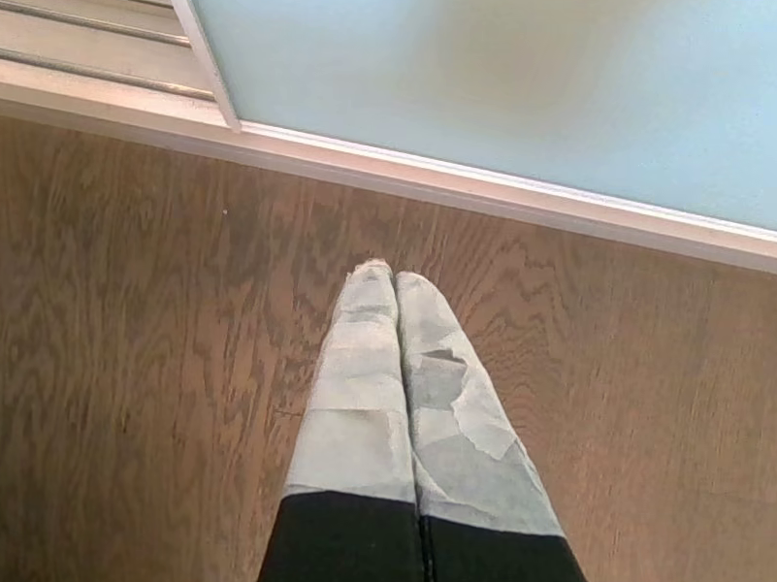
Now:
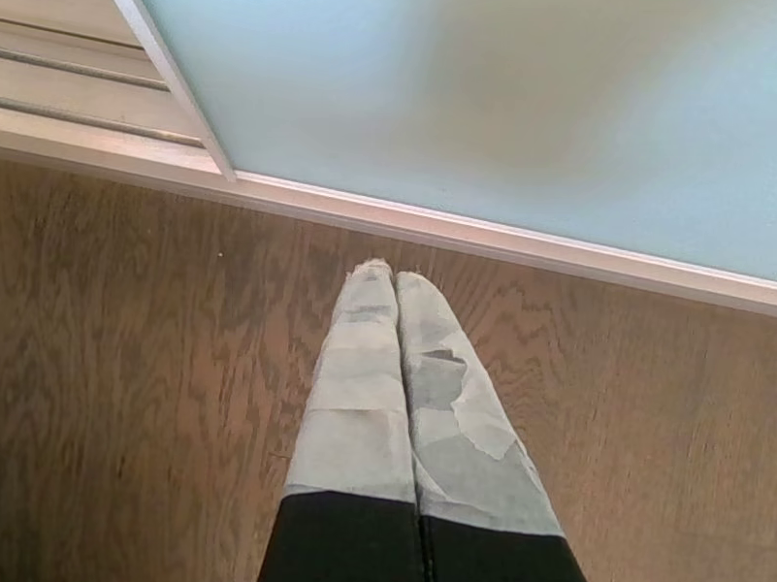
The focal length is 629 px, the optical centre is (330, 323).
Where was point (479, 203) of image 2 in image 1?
[484, 148]
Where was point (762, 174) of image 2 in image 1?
[767, 96]
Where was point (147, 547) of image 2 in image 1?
[152, 503]
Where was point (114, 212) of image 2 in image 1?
[120, 170]
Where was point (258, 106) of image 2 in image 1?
[266, 36]
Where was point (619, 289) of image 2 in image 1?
[622, 246]
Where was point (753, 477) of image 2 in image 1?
[756, 434]
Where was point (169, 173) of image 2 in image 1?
[174, 126]
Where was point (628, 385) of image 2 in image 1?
[631, 342]
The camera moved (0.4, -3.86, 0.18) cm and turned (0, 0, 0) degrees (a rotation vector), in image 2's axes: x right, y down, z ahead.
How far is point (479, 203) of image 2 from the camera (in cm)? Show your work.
Same point in image 1: (484, 148)
Lens distortion: small
Without the rotation = (484, 148) rotated by (0, 0, 0) degrees = (484, 148)
Parallax in y = 148 − 203 = -55 px
Pixels from centre = 148 − 323 = -175 px
Depth = (focal length × move down − pixels from centre × move ahead) / parallax = (629 × (-3.86) − (-175) × 0.18) / (-55) = (-2427.94 − (-31.5)) / (-55) = -2396.44 / (-55) = 43.6 cm
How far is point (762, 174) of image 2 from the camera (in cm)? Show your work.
Same point in image 1: (767, 96)
Lens distortion: too large to triangulate
Depth by eye ≈ 30.5 cm
